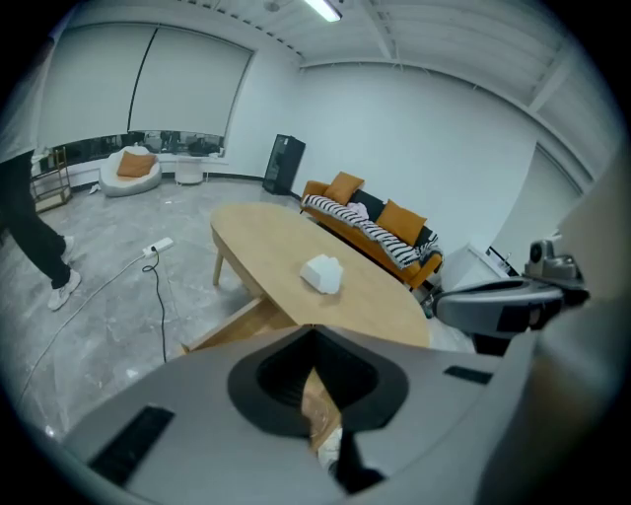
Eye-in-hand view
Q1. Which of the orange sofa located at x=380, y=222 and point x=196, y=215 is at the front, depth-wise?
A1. point x=196, y=215

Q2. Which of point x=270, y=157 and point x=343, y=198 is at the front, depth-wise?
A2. point x=343, y=198

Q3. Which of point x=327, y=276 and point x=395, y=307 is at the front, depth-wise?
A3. point x=327, y=276

